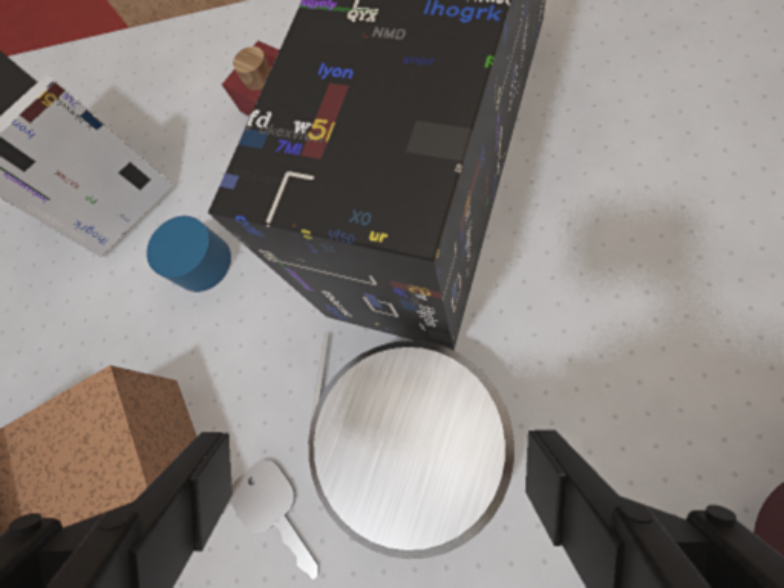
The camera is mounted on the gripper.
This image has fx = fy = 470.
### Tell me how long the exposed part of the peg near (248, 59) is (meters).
0.014 m

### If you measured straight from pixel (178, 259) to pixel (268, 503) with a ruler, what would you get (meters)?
0.131 m

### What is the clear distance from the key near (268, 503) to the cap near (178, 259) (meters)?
0.099 m

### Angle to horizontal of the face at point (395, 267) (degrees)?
90°

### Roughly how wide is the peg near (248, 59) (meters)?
0.018 m

